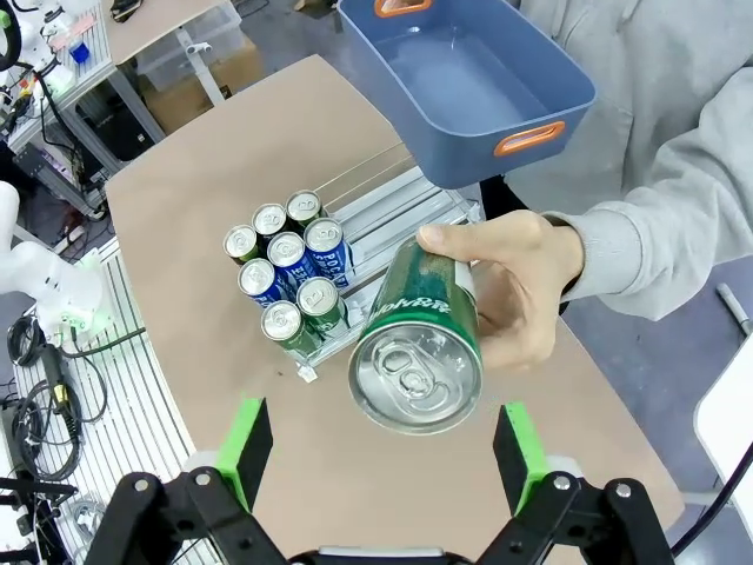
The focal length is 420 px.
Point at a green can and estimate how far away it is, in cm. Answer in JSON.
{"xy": [284, 324], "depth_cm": 51.1}
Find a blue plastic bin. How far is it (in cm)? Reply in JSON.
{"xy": [485, 99], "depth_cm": 45.3}
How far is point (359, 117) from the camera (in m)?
0.800
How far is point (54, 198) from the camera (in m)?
2.007
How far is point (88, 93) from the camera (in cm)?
171.8
